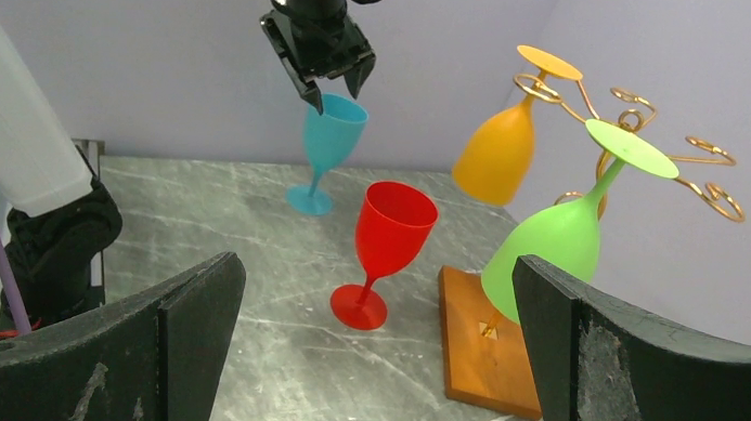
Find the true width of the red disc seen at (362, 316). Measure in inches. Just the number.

2.9

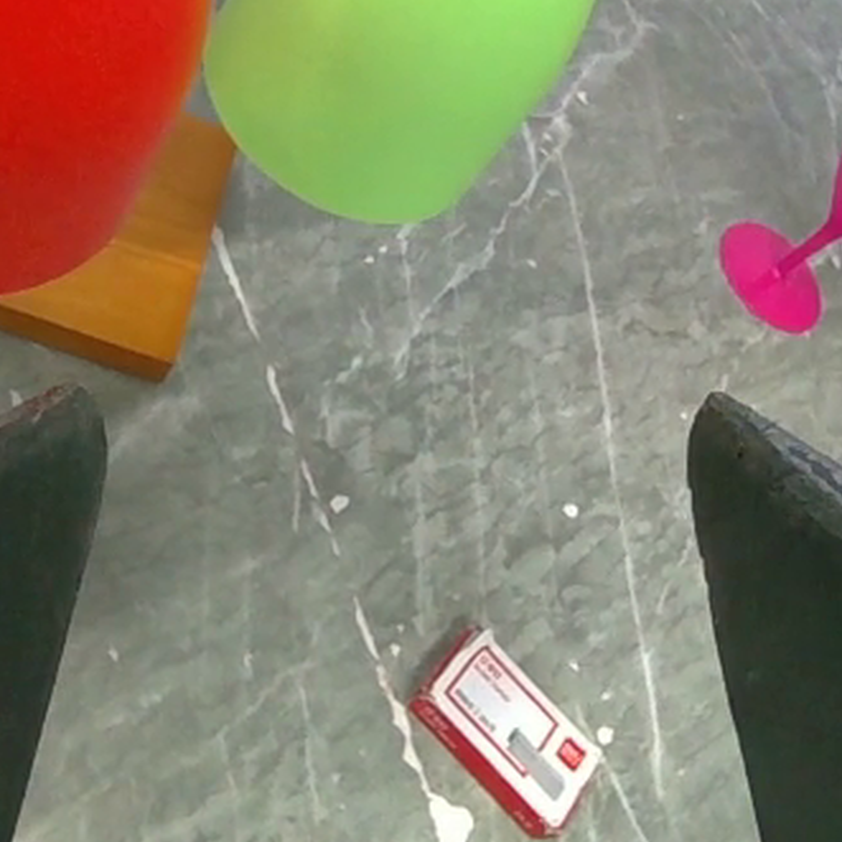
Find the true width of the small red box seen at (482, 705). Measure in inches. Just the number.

1.6

